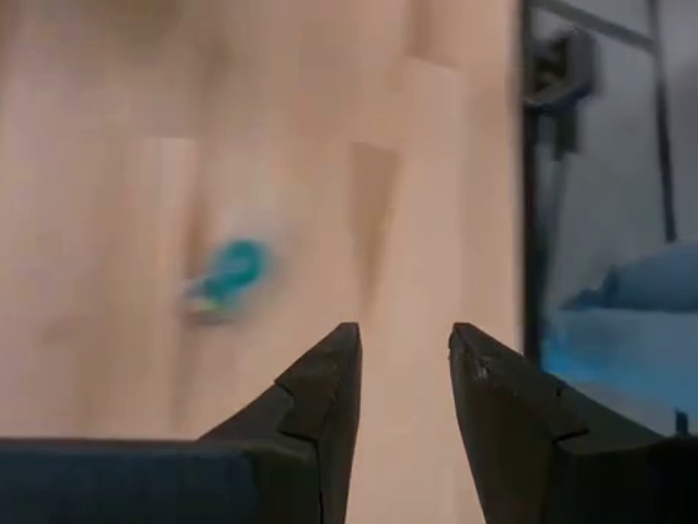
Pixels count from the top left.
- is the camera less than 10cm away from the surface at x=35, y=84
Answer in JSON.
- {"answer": false}
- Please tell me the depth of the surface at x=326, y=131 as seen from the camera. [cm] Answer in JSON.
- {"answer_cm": 29.3}
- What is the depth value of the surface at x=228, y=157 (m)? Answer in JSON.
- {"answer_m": 0.266}
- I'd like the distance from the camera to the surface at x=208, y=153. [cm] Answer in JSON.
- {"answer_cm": 26.2}
